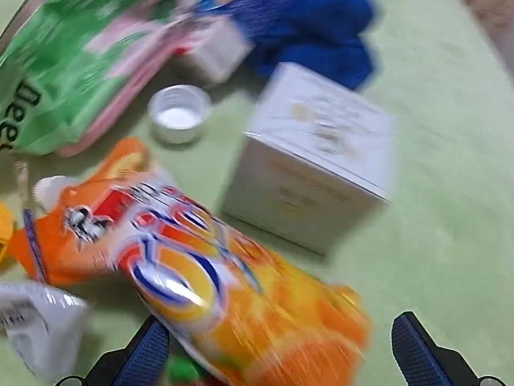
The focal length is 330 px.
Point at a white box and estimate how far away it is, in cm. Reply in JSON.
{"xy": [313, 158], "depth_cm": 11.2}
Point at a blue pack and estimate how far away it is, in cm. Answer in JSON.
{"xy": [280, 0], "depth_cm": 15.4}
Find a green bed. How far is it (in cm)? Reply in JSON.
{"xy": [470, 315], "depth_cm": 18.9}
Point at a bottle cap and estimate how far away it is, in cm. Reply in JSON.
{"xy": [180, 114], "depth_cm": 17.4}
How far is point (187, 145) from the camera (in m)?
0.172
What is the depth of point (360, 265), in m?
0.176
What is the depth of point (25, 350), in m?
0.096
